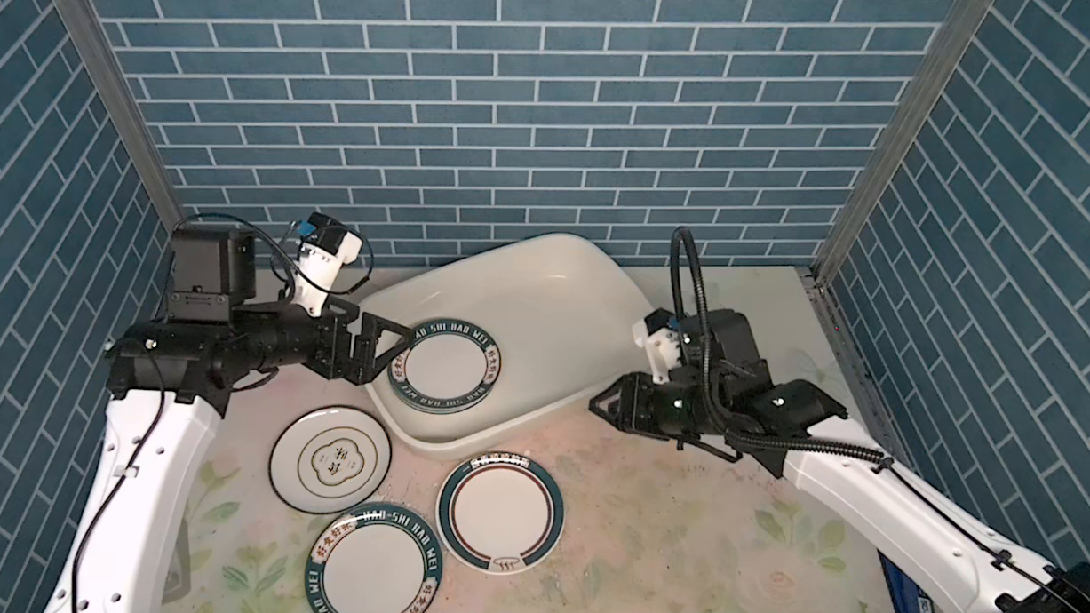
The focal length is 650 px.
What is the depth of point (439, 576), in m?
0.860
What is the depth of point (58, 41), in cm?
87.4
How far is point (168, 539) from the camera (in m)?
0.448
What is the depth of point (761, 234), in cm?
121.6
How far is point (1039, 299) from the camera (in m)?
0.787
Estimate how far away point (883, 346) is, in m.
1.109
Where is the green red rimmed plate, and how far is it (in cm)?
(498, 512), 92.6 cm
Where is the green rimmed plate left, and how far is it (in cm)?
(373, 569), 86.7 cm
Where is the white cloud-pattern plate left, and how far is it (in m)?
(325, 460), 0.975 m
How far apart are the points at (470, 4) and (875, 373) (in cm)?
90.0
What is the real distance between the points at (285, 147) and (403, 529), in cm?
63.5
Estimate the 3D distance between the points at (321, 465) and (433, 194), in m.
0.494
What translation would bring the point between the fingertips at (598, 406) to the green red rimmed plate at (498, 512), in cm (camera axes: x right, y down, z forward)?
-12.2, 16.3, 11.3
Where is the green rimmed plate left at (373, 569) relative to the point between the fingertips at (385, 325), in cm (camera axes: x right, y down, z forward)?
-4.2, 32.3, 16.2
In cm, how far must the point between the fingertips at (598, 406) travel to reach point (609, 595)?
26.2
